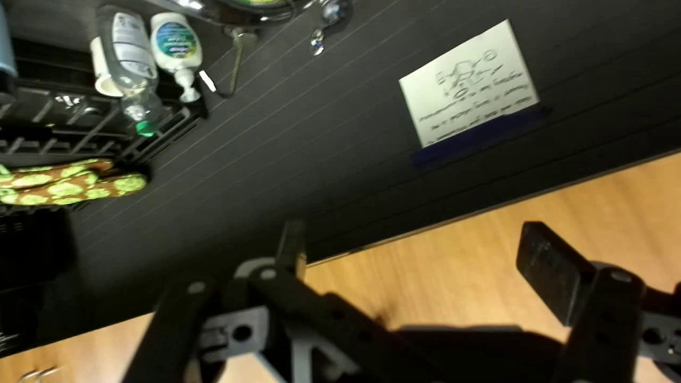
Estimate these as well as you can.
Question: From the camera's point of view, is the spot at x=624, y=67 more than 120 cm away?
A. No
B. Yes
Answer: A

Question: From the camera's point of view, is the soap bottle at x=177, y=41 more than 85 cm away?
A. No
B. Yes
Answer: A

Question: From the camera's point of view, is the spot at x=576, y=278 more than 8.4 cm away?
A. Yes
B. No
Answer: A

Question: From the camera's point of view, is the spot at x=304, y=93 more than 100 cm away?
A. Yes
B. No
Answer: B

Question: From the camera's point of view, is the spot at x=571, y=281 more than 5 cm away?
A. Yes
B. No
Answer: A

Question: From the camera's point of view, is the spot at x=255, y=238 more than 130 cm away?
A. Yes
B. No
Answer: B

